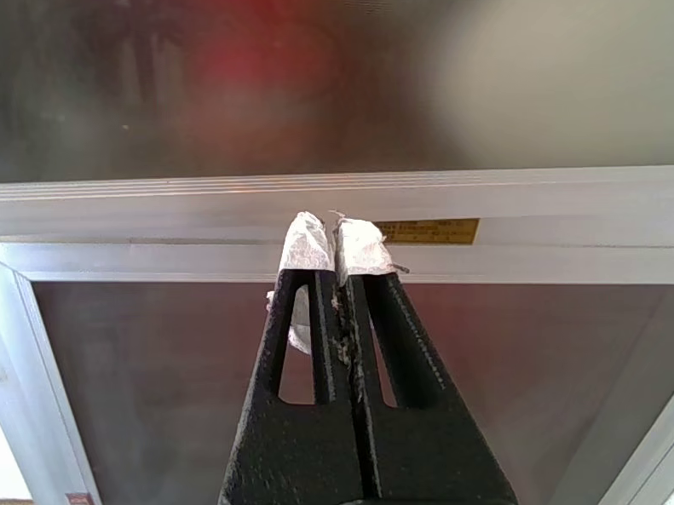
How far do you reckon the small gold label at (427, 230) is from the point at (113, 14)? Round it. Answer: 23 centimetres
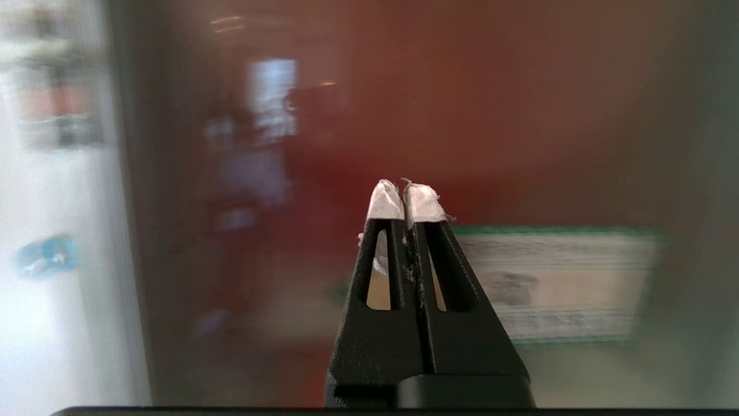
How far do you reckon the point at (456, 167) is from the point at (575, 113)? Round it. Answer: 10 centimetres
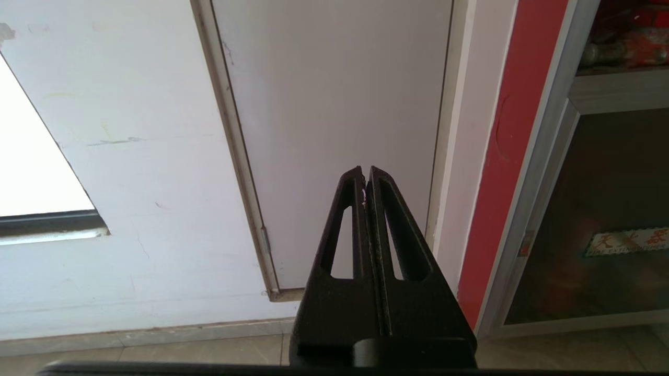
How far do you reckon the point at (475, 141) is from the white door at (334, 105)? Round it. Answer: 36 centimetres
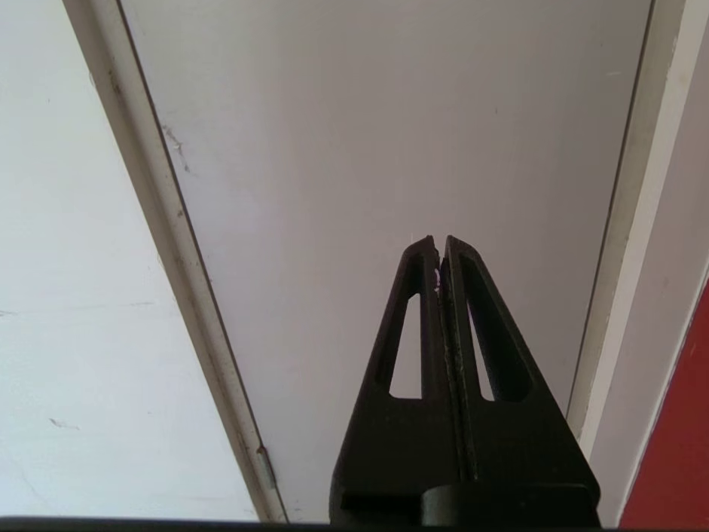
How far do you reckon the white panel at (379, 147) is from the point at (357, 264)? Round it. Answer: 15 centimetres
